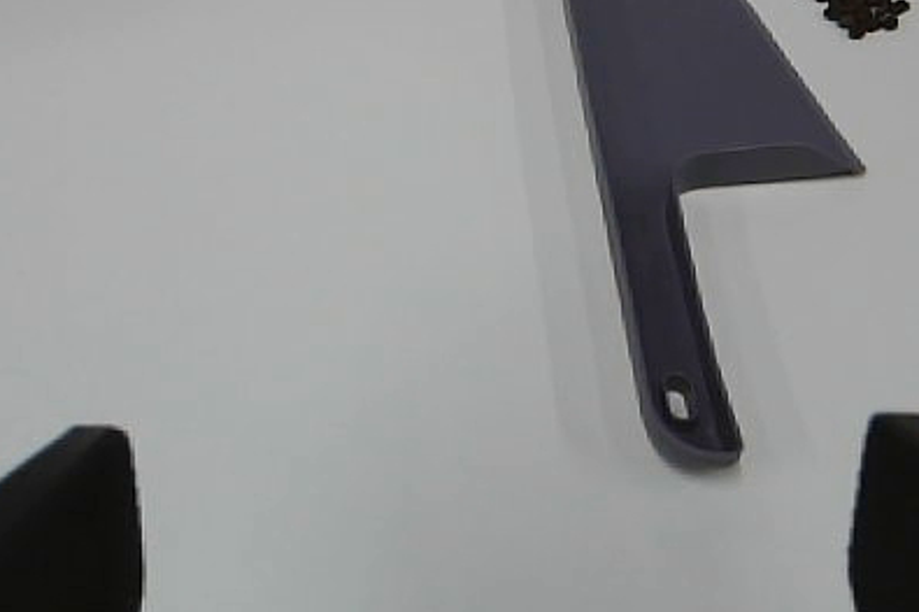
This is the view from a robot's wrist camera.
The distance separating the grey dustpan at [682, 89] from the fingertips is 17.2 inches.
